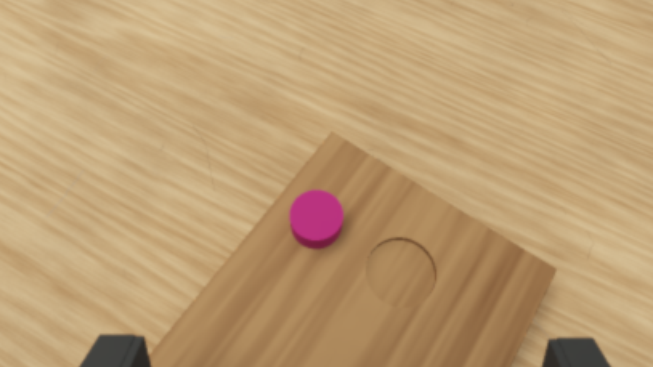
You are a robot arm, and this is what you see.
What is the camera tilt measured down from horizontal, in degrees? 65°
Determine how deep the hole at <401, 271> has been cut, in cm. 0.3 cm
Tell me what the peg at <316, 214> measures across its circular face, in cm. 2.0 cm
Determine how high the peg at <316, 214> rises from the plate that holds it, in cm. 1.0 cm
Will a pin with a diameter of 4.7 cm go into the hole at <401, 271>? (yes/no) no
